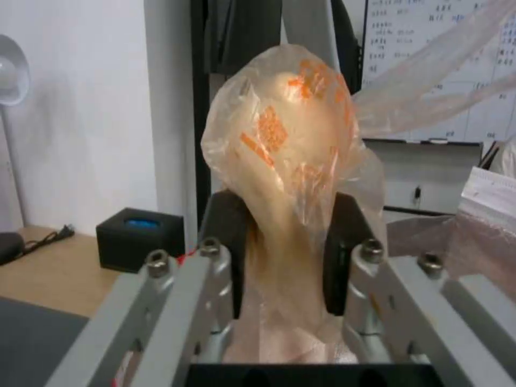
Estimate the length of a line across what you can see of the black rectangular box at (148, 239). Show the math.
Real size: about 23.2 cm
Opposite edges: (97, 241), (184, 238)
Size in pixels = sqrt((184 - 97)^2 + (241 - 238)^2) = 87 px
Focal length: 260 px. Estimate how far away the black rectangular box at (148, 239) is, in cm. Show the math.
Depth = focal length * real size / size in pixels = 260 * 23.2 / 87 = 69.3 cm
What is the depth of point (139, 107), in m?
0.748
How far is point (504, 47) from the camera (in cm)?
214.3
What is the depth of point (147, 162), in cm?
78.1
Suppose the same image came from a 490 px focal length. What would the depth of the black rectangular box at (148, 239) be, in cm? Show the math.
Depth = focal length * real size / size in pixels = 490 * 23.2 / 87 = 130.7 cm
